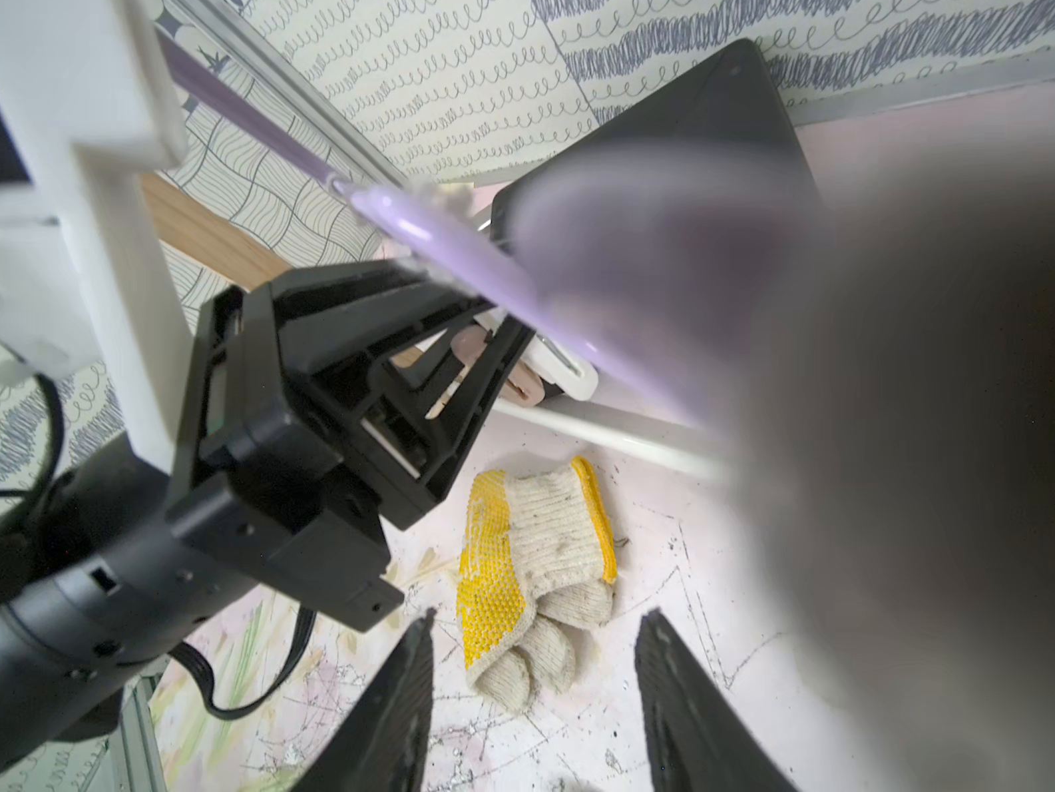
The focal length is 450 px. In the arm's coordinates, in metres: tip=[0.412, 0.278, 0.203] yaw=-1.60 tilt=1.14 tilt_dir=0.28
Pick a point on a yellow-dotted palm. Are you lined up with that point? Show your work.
Yellow-dotted palm: at (520, 567)
Going straight down, the gripper lands at: (735, 675)
Error right in the image ~ -0.116 m
Error up in the image ~ 0.058 m
Image right, in the arm's axes = (cos(yaw), sin(yaw)) = (cos(-1.60), sin(-1.60)) = (-0.029, -1.000)
Image up, in the arm's axes = (-sin(yaw), cos(yaw)) = (1.000, -0.029)
Move = error right * image right + error up * image up = -0.116 * (-0.029, -1.000) + 0.058 * (1.000, -0.029) = (0.061, 0.114) m
Target = tip + move = (0.412, 0.278) + (0.061, 0.114) = (0.473, 0.392) m
Distance to move = sqrt(0.061**2 + 0.114**2) = 0.129 m
Lined up (within 0.02 m)? 0.129 >= 0.02, so no
